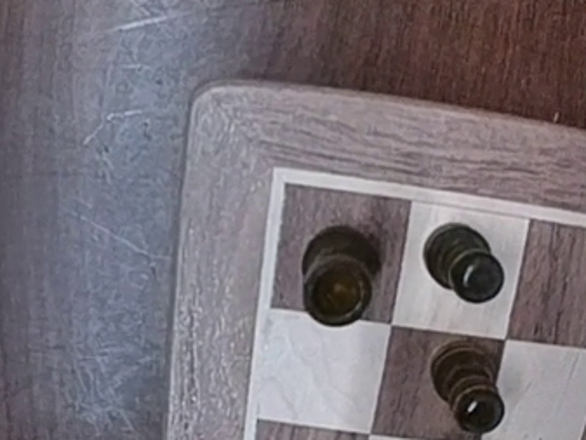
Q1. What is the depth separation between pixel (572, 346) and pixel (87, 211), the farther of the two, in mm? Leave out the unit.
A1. 30

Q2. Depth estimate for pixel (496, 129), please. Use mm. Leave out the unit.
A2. 132

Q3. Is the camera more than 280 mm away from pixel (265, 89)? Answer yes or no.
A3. no

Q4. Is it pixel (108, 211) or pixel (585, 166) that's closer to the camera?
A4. pixel (585, 166)

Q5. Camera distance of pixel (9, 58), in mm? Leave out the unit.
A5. 163

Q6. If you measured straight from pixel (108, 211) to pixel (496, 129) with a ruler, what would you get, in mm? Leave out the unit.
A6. 109

